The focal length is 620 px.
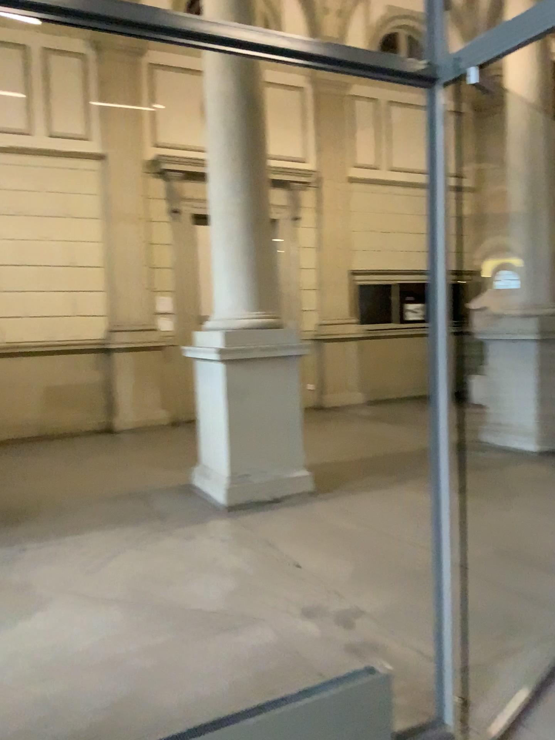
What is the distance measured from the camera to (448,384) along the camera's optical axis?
83.0 inches

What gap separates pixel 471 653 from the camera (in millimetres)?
2730

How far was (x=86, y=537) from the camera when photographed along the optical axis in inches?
172

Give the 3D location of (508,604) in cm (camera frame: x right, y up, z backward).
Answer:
(120, -123, -320)

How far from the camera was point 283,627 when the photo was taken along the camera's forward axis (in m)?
3.05

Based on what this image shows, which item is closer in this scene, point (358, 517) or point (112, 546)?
point (112, 546)

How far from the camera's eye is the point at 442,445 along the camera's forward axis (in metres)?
2.16

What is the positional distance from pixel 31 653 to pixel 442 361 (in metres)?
2.33

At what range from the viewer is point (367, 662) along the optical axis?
2713 mm

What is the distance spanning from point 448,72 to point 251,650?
2513 millimetres

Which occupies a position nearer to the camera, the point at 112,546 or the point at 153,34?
the point at 153,34

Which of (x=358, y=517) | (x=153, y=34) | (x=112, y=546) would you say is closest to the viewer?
(x=153, y=34)

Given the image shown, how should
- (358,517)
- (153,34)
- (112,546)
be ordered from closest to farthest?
(153,34) → (112,546) → (358,517)

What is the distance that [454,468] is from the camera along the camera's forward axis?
214cm

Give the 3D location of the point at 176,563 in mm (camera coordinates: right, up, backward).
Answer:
(-649, -1242, -3902)

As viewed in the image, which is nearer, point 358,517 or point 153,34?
point 153,34

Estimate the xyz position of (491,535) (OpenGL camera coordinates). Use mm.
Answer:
(1442, -1131, -4168)

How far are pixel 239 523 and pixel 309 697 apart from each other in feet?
9.34

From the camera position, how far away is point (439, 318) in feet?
6.66

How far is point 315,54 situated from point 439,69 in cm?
45

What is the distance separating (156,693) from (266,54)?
2424 millimetres

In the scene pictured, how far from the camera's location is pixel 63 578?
3.71 metres

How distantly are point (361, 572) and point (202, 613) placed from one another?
3.27ft
